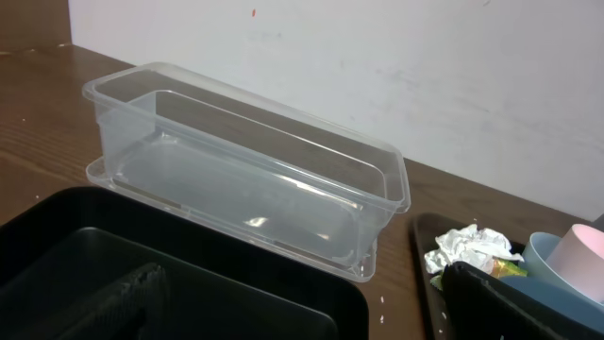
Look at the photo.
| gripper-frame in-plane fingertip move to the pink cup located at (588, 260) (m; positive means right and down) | +0.315, +0.164 |
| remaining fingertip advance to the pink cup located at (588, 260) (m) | 0.188 |
